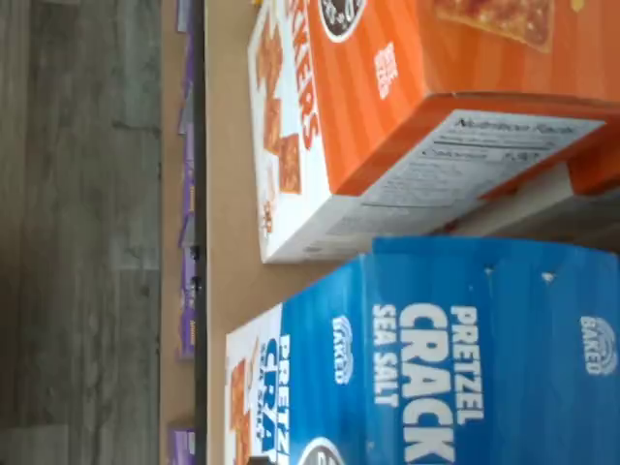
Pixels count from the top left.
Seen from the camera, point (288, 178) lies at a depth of 27 cm.
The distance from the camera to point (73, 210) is 101 cm.
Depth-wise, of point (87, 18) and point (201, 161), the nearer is point (201, 161).
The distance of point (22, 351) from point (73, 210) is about 24 cm.
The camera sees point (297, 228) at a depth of 27 cm.
